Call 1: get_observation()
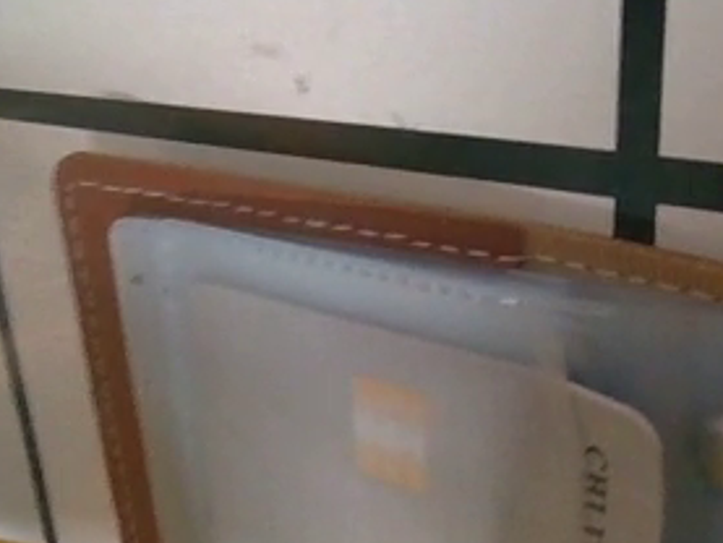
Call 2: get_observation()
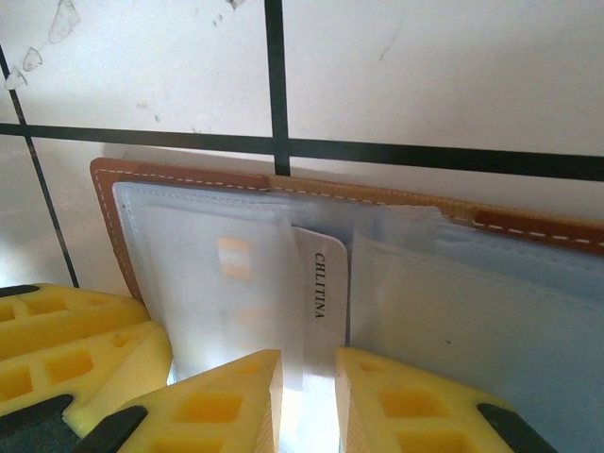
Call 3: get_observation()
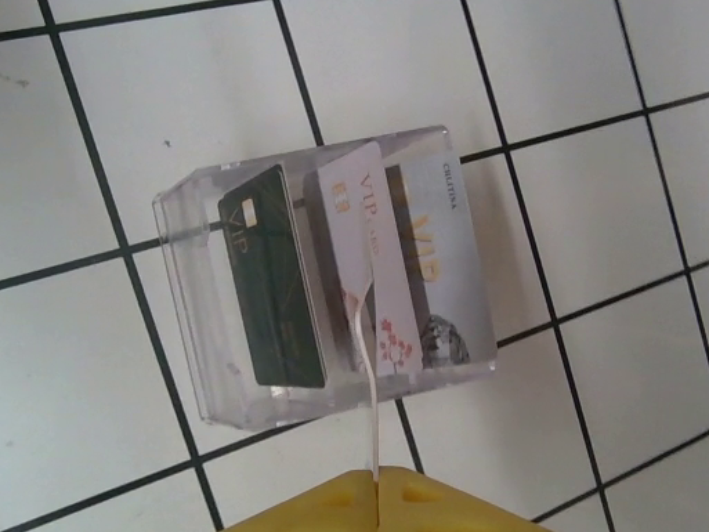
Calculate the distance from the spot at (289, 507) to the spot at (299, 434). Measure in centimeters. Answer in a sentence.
The distance is about 19.2 cm.
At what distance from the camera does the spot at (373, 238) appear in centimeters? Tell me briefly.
Maybe 21.8 cm.
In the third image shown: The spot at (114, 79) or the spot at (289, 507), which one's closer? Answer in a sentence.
The spot at (289, 507) is nearer.
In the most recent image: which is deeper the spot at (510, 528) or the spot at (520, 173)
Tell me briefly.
Farther: the spot at (520, 173)
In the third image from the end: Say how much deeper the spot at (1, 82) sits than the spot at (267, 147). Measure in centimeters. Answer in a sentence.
The spot at (1, 82) is farther by 2.8 cm.
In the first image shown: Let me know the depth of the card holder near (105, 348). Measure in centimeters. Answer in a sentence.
That's 12.9 cm.
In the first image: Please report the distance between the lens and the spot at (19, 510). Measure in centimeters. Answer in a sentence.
I'd estimate 17.2 cm.
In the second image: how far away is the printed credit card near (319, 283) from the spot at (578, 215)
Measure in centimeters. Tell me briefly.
About 5.1 cm.
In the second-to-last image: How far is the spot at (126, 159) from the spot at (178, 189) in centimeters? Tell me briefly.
~2.4 cm
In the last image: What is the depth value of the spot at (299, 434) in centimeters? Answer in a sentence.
It's 25.8 cm away.
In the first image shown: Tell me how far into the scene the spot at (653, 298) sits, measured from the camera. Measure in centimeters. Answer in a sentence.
Its depth is about 8.3 cm.
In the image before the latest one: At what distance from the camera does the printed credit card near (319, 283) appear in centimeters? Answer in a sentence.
It's 8.6 cm away.
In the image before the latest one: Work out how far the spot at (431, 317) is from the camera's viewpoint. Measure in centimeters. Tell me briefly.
Looks like 7.8 cm.
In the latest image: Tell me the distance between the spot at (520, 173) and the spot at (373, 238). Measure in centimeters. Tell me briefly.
About 12.5 cm.
